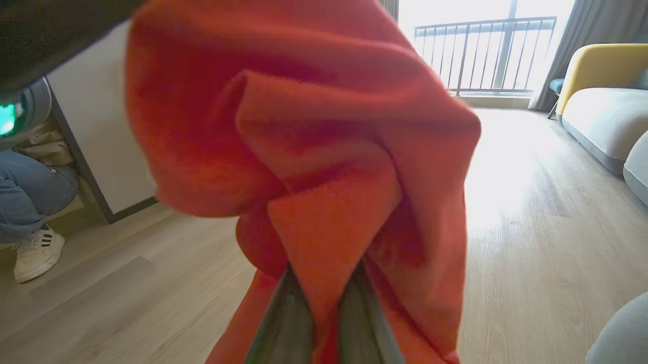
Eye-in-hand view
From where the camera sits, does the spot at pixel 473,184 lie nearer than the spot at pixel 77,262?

nope

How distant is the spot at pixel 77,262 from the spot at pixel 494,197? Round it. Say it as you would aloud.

one hundred seventy-nine centimetres

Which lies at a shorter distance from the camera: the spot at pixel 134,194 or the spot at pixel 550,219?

the spot at pixel 550,219

